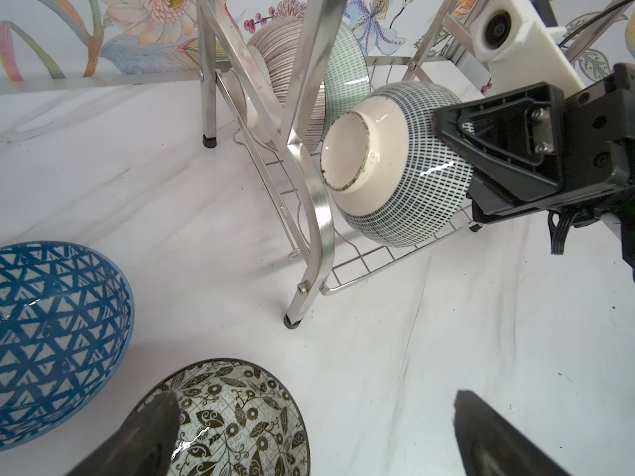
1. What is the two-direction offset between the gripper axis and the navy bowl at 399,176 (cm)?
5.2 centimeters right, then 4.6 centimeters up
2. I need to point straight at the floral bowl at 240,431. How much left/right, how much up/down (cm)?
5.8 centimeters left, then 12.7 centimeters down
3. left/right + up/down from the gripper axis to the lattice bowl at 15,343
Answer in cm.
21.5 centimeters left, then 6.1 centimeters down
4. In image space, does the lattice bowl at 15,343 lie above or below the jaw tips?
Above
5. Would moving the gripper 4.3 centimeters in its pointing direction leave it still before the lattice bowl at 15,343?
Yes
